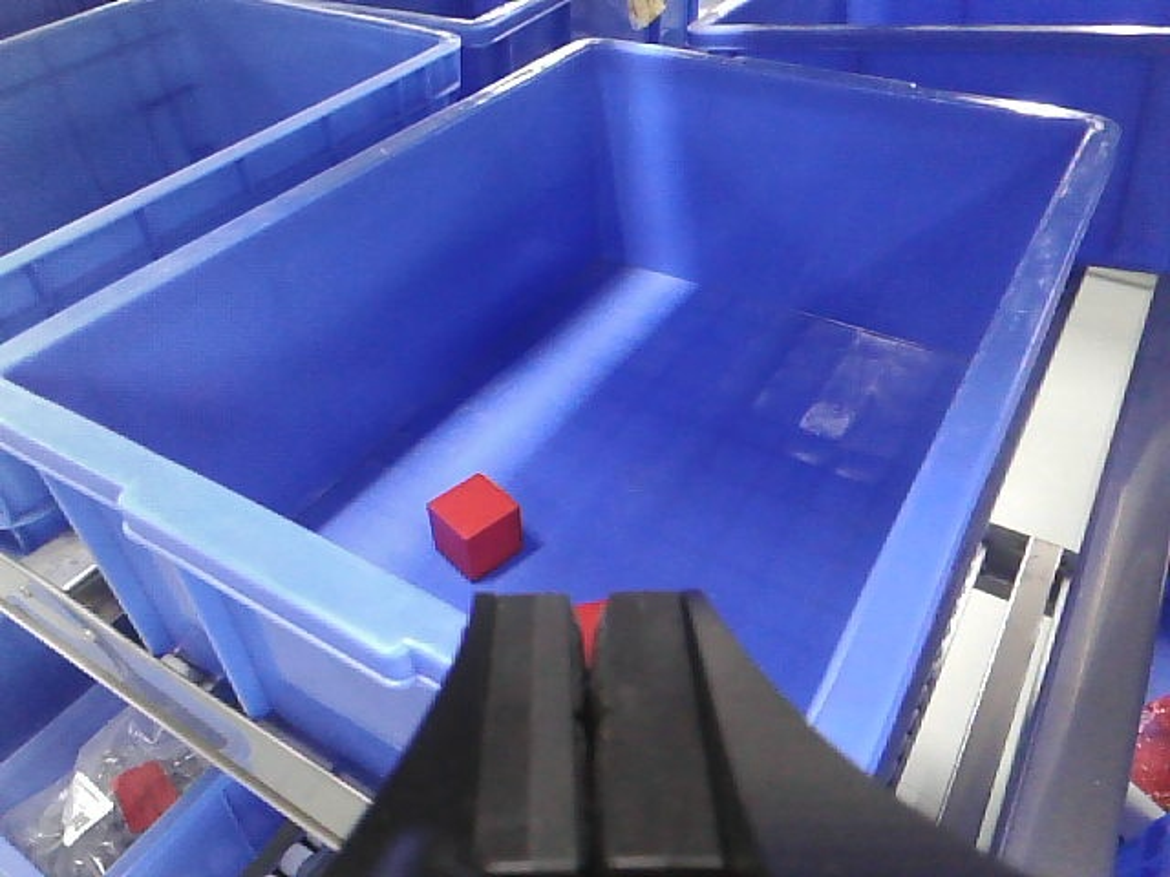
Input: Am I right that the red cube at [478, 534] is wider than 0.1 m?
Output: no
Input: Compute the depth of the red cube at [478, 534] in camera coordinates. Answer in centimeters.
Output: Estimated at 46.3 cm.
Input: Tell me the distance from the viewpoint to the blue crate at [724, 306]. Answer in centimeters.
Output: Maybe 68.1 cm.
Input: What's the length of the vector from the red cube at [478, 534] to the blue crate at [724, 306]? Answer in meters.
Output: Looks like 0.305 m.
